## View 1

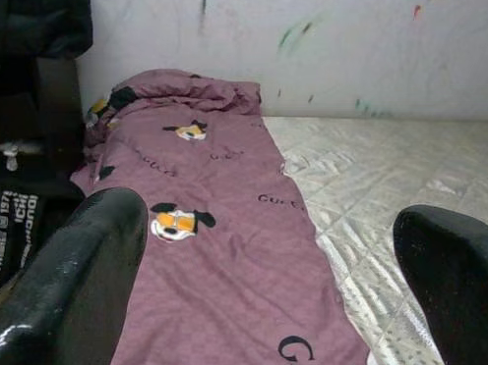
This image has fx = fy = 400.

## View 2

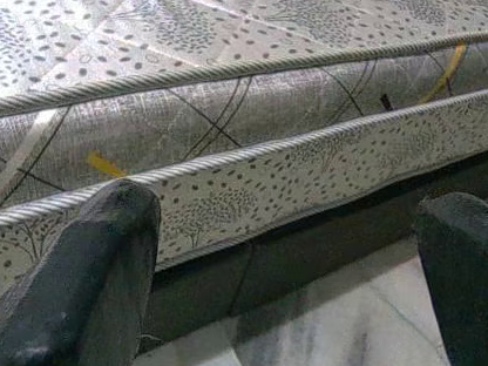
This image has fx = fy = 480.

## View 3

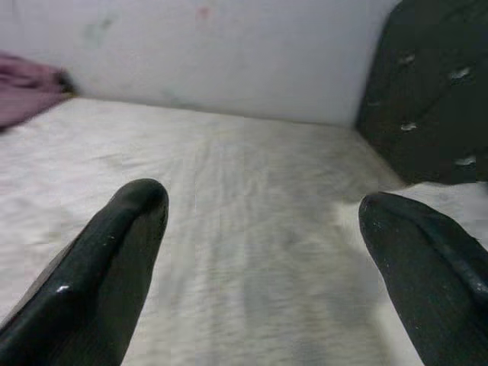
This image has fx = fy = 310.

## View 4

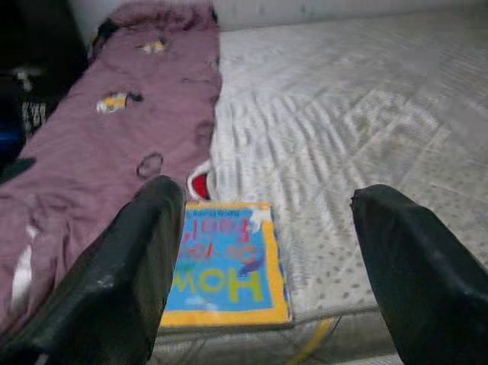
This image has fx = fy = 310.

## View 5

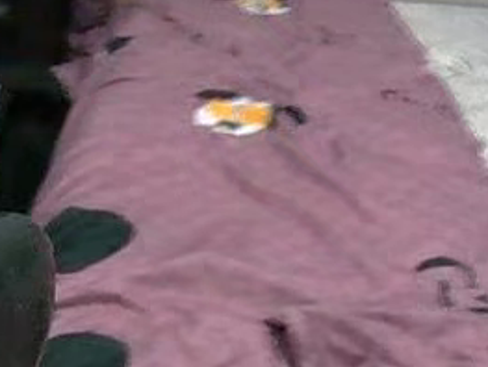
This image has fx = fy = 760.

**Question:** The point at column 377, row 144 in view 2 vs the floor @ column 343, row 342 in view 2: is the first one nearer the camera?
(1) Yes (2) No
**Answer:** 1

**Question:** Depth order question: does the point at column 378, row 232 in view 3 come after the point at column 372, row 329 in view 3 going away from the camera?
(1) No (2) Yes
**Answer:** 1

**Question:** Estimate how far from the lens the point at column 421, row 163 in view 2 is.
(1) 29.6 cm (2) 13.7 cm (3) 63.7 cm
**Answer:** 3

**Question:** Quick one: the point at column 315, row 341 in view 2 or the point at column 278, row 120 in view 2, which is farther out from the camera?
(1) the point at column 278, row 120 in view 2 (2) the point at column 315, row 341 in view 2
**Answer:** 2

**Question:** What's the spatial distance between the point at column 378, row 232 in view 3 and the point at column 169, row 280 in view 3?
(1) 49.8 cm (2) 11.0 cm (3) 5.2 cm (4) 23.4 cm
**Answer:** 1

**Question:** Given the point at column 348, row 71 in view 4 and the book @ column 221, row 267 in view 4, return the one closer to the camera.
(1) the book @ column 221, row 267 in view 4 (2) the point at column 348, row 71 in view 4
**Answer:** 1

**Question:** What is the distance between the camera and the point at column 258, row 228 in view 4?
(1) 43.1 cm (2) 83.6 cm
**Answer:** 1

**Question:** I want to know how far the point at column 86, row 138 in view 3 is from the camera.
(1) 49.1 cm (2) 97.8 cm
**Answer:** 2

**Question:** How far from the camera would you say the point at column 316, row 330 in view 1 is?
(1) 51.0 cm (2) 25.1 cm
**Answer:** 1

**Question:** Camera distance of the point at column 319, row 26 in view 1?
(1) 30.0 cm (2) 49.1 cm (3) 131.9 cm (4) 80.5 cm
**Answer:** 3

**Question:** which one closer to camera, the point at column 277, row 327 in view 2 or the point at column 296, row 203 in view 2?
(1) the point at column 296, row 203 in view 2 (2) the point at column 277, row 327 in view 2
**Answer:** 1

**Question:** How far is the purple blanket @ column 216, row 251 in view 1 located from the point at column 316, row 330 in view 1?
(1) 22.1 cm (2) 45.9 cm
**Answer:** 1

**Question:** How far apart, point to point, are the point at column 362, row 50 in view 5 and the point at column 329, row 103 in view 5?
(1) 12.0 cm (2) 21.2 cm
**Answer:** 2

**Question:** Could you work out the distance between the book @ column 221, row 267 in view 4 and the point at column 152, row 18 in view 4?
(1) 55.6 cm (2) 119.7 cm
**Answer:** 2

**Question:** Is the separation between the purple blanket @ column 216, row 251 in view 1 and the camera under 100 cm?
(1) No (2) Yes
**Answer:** 2

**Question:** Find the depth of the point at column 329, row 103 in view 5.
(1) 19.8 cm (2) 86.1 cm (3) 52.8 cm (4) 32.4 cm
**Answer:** 2

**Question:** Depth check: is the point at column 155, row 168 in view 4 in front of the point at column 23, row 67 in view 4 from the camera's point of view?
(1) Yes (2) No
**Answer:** 1

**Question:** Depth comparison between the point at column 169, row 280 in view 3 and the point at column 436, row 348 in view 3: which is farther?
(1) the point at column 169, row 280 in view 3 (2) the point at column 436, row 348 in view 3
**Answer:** 1

